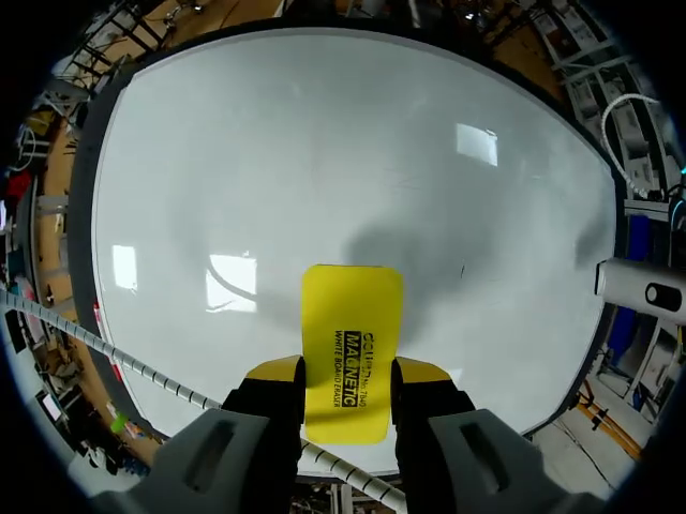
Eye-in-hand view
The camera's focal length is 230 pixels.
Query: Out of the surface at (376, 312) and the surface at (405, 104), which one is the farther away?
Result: For the surface at (376, 312) versus the surface at (405, 104), the deeper object is the surface at (405, 104).
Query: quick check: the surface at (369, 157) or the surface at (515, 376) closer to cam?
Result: Checking the surface at (369, 157) against the surface at (515, 376), the one with less depth is the surface at (369, 157).
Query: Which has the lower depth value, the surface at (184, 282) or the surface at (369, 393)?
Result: Of the surface at (184, 282) and the surface at (369, 393), the camera is closer to the surface at (369, 393).
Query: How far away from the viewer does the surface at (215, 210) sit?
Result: The camera sees the surface at (215, 210) at a depth of 6.4 inches.
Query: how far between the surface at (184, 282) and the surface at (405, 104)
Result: The distance separating the surface at (184, 282) and the surface at (405, 104) is roughly 10.1 inches.
